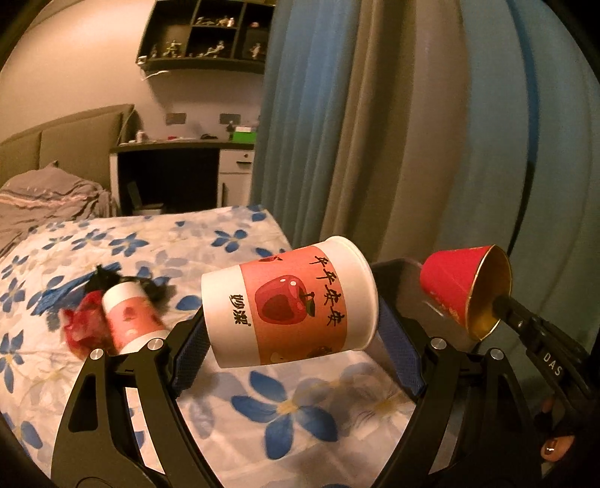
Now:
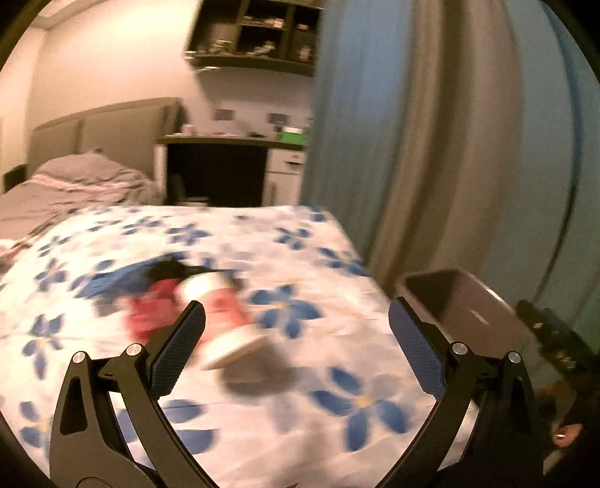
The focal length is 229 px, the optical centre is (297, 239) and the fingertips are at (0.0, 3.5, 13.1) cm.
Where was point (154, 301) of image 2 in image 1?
[83, 313]
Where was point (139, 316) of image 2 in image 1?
[72, 327]
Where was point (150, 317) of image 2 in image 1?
[80, 326]
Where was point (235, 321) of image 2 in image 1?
[139, 329]
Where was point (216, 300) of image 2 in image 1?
[126, 309]
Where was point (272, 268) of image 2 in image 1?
[203, 272]
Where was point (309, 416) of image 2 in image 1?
[229, 421]
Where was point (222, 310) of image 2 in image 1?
[132, 318]
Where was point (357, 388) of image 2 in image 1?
[280, 393]
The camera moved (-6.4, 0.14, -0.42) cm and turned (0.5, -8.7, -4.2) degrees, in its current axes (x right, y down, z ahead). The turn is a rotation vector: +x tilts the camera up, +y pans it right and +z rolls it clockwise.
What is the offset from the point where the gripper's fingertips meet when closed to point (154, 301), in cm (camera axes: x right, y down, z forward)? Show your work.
Match in image 1: (83, 313)
Lens distortion: too large to triangulate
Estimated depth ≈ 18.6 cm
Right of the camera ≈ -13.9 cm
Down from the camera ≈ 6.1 cm
Offset = (right, down, depth) - fingertips = (-13.9, 6.1, 18.6) - (0.0, 3.5, 13.1) = (-13.9, 2.6, 5.5) cm
Would the fingertips close on that exact spot? no
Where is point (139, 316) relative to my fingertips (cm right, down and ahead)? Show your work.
Match in image 1: (72, 327)
Lens distortion: too large to triangulate
Estimated depth ≈ 16.9 cm
Right of the camera ≈ -14.9 cm
Down from the camera ≈ 7.3 cm
Offset = (right, down, depth) - fingertips = (-14.9, 7.3, 16.9) - (0.0, 3.5, 13.1) = (-14.9, 3.8, 3.8) cm
Would the fingertips close on that exact spot? no
